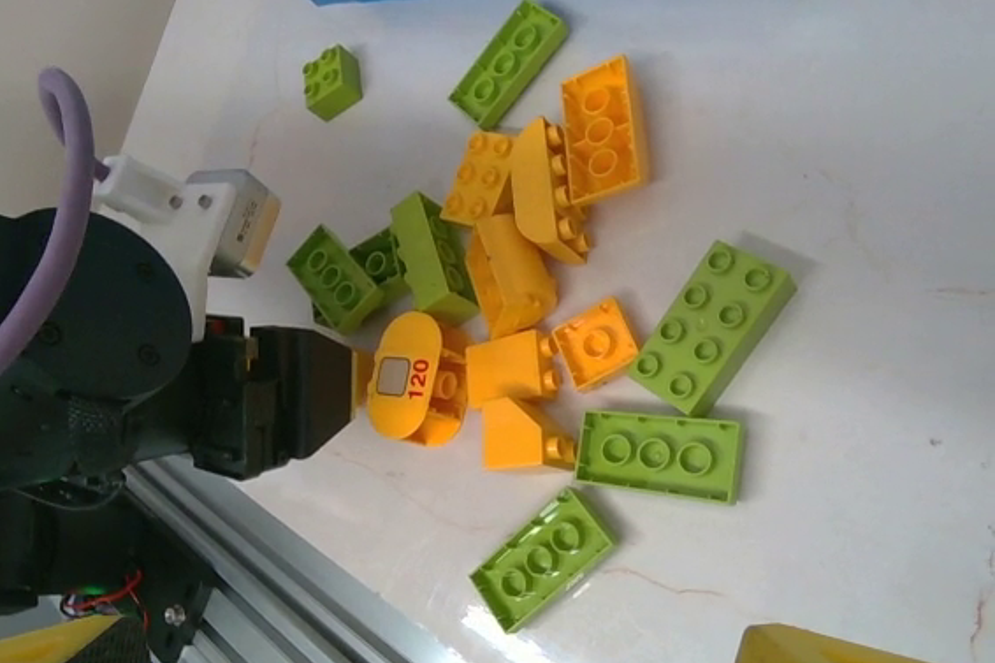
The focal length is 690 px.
Taking leftward in the camera view as positive, is the sideways position of the lime-green rectangular plastic brick at x=563, y=540 minus that of the gripper negative or positive? negative
To get the green lego at x=735, y=294 sliding away from the lime-green rectangular plastic brick at x=563, y=540, which side of it do I hit, left or right, camera view? left
Using the usual image convention with the origin at the top-left corner, which has a smaller row index: the long green brick at x=429, y=254 or the lime-green rectangular plastic brick at x=563, y=540? the long green brick
Is this statement false or true: the green lego at x=735, y=294 is not to the left of the long green brick at x=429, y=254? true
